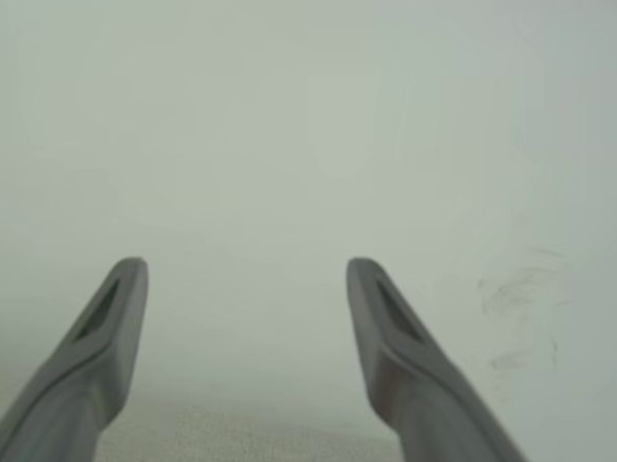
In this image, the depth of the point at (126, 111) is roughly 55 cm.
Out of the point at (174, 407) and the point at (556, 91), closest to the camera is the point at (174, 407).
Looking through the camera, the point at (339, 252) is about 60 cm away.
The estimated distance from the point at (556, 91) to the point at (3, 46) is 62 cm.
